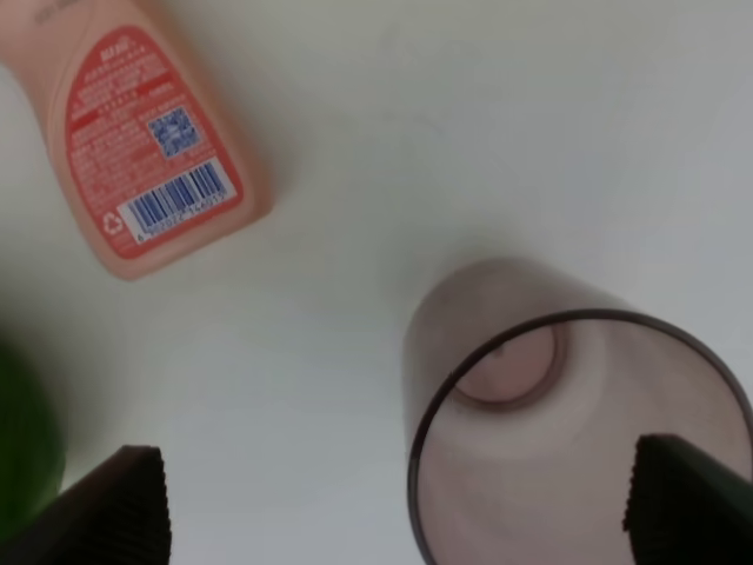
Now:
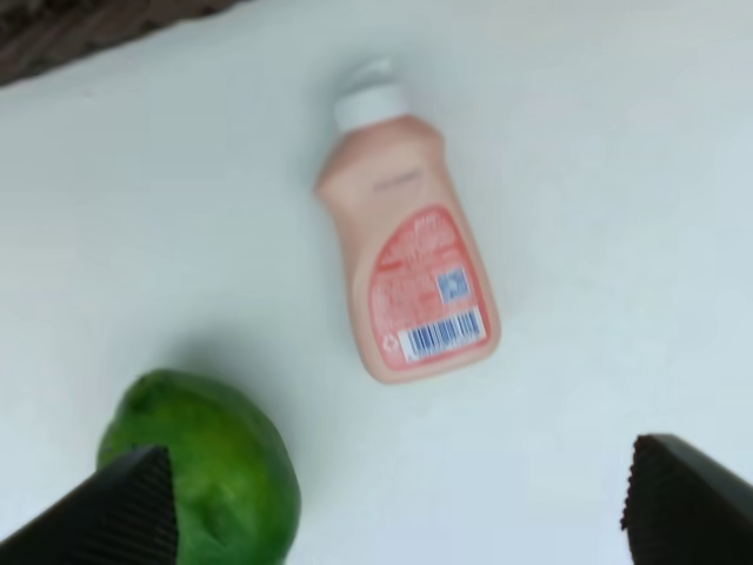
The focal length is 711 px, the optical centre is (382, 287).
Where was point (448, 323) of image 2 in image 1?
[179, 183]
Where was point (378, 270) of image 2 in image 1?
[71, 128]
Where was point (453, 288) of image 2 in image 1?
[175, 136]
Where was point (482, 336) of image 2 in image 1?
[231, 193]
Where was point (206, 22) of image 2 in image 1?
out of view
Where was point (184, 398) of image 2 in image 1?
out of view
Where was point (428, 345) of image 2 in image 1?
[160, 217]
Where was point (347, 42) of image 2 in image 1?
out of view
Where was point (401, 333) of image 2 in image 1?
[122, 208]
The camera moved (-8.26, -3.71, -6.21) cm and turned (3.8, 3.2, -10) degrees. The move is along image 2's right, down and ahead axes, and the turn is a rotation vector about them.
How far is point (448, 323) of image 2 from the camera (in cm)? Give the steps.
In image 1: (179, 183)
Lens distortion: small
With the camera's turn undone = (179, 183) rotated by (-3.8, -3.2, 10) degrees = (155, 192)
Disparity in x = 155 - 448 = -293 px
Pixels from centre = 155 - 382 = -227 px
Depth = (focal length * move right - pixels from centre * move ahead) / disparity = (711 * (-8.26) - (-227) * (-6.21)) / (-293) = (-5872.86 - 1409.67) / (-293) = -7282.53 / (-293) = 24.9 cm
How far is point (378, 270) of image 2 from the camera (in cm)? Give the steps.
In image 1: (71, 128)
Lens distortion: small
With the camera's turn undone = (71, 128) rotated by (-3.8, -3.2, 10) degrees = (57, 118)
Disparity in x = 57 - 378 = -321 px
Pixels from centre = 57 - 382 = -325 px
Depth = (focal length * move right - pixels from centre * move ahead) / disparity = (711 * (-8.26) - (-325) * (-6.21)) / (-321) = (-5872.86 - 2018.25) / (-321) = -7891.11 / (-321) = 24.6 cm
